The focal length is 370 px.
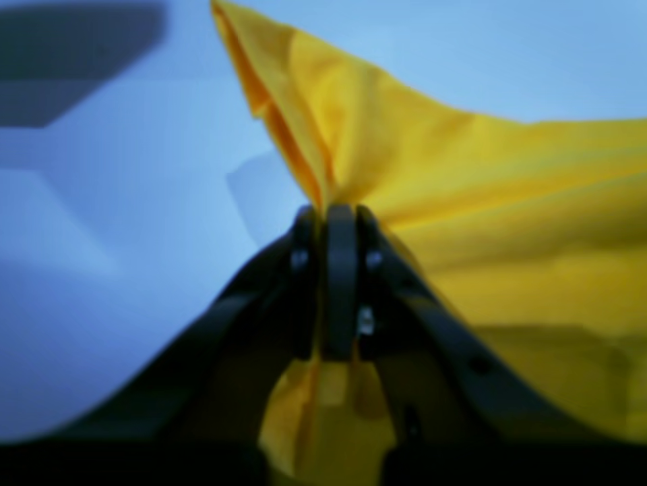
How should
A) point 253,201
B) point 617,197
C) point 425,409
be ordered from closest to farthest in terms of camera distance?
point 425,409 < point 617,197 < point 253,201

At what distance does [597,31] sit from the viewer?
161 mm

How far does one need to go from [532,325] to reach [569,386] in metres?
0.03

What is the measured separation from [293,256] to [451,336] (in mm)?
44

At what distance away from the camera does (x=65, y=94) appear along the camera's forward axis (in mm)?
244

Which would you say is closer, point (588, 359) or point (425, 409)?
point (425, 409)

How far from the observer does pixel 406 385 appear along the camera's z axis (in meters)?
0.08

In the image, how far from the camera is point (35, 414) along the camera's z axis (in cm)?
21.6

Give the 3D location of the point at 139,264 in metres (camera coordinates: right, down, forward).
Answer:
(-0.105, 0.012, 0.211)

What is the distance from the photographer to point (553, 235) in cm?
14.3

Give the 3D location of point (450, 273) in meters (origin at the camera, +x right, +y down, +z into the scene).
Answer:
(0.054, 0.013, 0.155)

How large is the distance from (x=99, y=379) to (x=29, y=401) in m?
0.05

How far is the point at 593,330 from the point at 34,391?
29.4 cm

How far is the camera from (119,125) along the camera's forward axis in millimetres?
229

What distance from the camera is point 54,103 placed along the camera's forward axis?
0.24 meters

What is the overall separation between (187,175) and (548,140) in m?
0.18

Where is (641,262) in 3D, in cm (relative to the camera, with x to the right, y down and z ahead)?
(12.3, 0.7, 13.8)

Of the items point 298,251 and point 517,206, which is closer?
point 298,251

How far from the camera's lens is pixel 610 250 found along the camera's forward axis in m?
0.14

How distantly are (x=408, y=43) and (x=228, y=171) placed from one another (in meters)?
0.12

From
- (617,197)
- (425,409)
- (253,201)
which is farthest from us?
(253,201)

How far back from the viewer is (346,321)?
9.8 centimetres

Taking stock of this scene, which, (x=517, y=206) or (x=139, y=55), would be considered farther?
(x=139, y=55)
